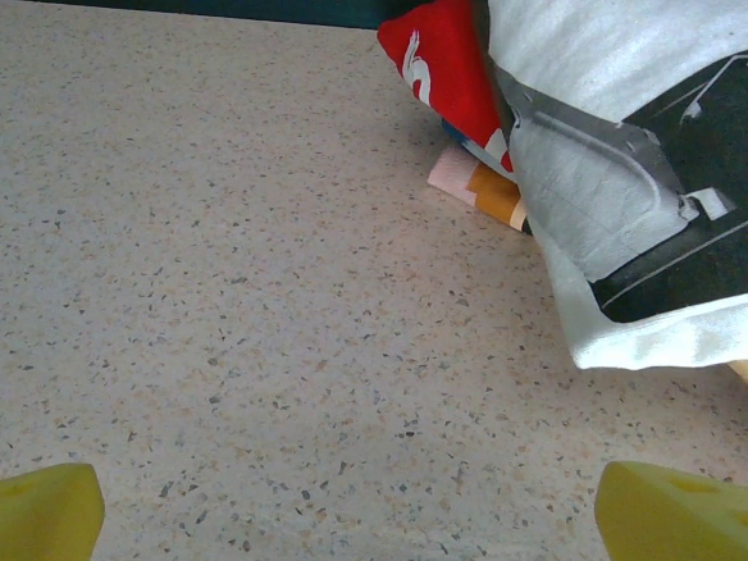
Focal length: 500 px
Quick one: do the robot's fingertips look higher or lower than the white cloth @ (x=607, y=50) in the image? lower
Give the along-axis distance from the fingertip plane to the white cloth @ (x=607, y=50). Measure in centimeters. about 9.9 cm
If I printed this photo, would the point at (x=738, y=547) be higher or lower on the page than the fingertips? lower
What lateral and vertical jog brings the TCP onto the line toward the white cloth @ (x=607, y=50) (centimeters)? 7.8 cm right, then 7.4 cm up
